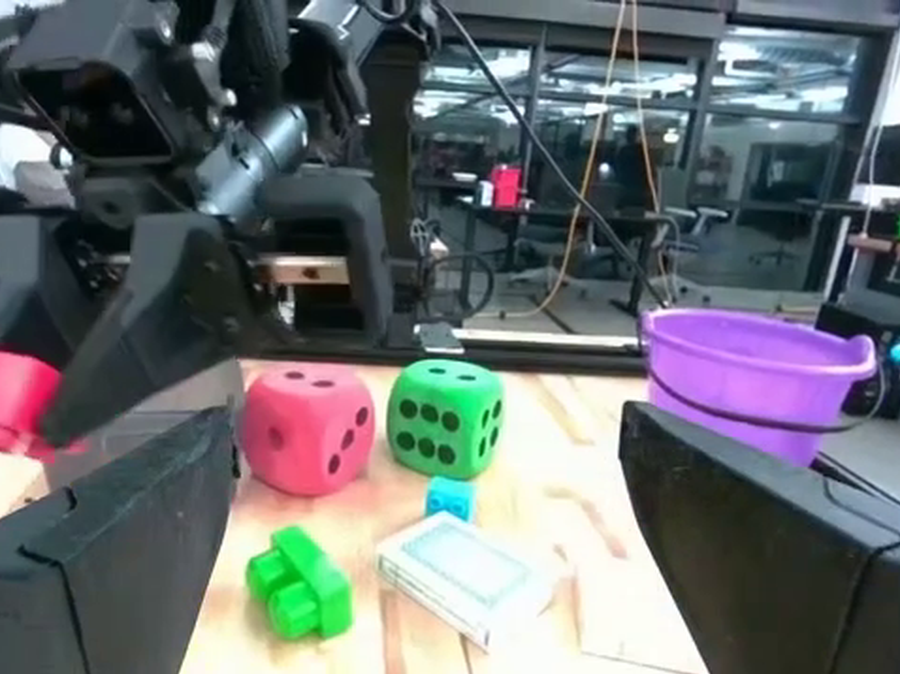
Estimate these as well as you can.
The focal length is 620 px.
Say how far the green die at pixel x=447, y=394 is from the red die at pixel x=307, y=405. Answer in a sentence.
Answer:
The green die at pixel x=447, y=394 and the red die at pixel x=307, y=405 sit about 0.112 m from each other.
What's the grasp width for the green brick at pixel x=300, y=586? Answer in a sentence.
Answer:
In reality, the green brick at pixel x=300, y=586 is 0.043 m wide.
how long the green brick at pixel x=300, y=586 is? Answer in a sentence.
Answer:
End to end, the green brick at pixel x=300, y=586 spans about 0.062 m.
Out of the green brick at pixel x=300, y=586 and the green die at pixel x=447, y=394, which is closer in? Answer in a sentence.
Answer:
Between the green die at pixel x=447, y=394 and the green brick at pixel x=300, y=586, the nearer to the camera turns out to be the green brick.
